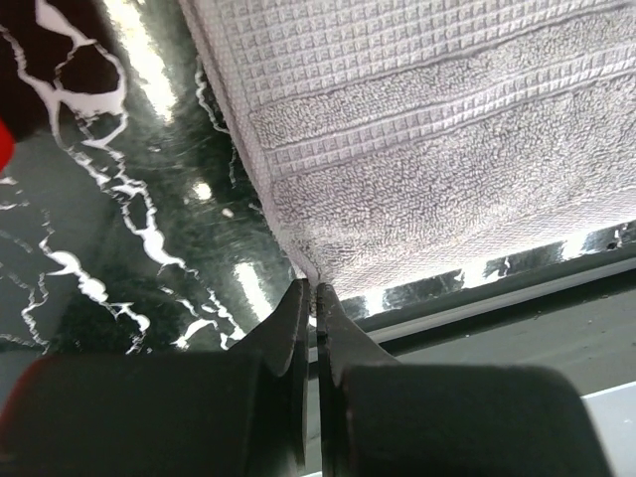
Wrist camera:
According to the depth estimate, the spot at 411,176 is 0.14m from the camera.
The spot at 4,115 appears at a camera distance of 0.11m.
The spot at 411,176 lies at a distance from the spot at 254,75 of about 0.07m.
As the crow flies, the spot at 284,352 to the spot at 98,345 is 0.14m.
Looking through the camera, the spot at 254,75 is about 0.11m away.
